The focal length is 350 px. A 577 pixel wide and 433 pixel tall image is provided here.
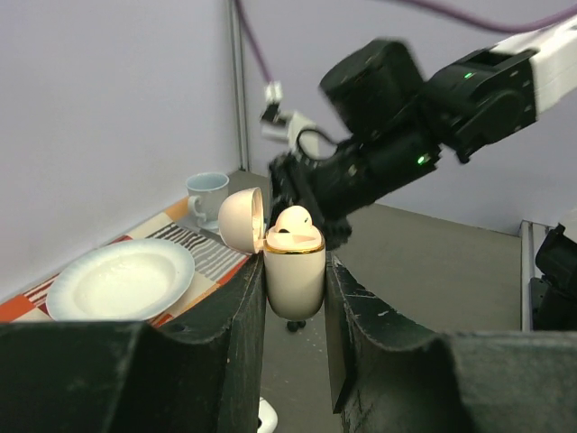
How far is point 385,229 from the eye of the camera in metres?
0.730

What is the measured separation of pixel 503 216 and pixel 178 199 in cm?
75.3

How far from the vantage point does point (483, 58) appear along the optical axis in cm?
29.9

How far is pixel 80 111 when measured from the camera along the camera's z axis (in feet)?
2.007

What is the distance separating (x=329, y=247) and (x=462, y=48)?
1.862 feet

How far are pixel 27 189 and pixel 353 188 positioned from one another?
1.799ft

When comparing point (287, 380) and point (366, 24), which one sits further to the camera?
point (366, 24)

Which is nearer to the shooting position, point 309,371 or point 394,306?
point 309,371

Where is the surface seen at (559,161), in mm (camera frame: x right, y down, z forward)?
(517, -107, 676)

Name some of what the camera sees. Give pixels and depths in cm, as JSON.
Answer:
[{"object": "open charging case", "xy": [295, 271], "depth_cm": 11.7}]

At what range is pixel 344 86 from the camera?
0.261m

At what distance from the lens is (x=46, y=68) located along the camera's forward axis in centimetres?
55.0

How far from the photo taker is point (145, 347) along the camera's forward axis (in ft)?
0.124

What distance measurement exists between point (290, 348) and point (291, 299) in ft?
1.250

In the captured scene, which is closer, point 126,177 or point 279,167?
point 279,167

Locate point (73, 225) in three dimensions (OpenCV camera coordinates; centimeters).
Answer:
(-40.8, 1.5, 64.8)

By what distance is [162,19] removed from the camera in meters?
0.708

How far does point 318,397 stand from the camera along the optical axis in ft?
1.348
